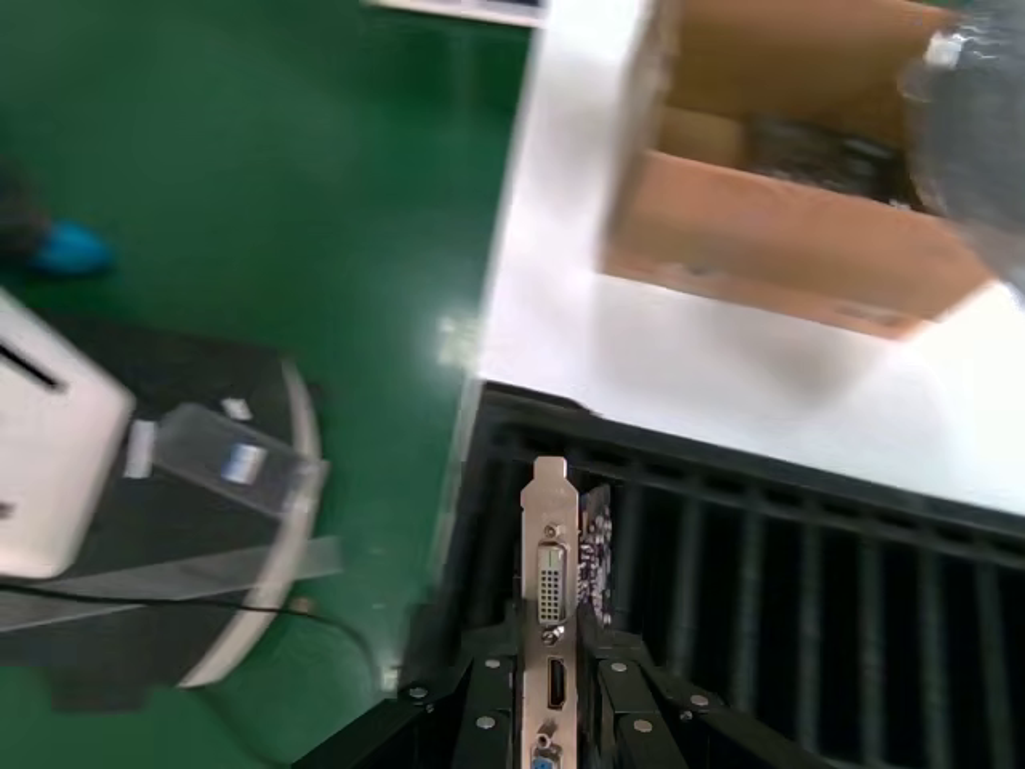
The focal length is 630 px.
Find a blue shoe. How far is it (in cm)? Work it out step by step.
Pixel: (72, 252)
Edges: (64, 274), (90, 232)
Span in pixels = √((90 − 64)² + (274 − 232)²) = 49 px
Physical span ≈ 9.8 cm
Depth = focal length × physical span / span in pixels = 630 × 9.8 / 49 = 126.0 cm
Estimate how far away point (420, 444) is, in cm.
120.7
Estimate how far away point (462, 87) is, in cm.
155.0
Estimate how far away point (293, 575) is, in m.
0.96
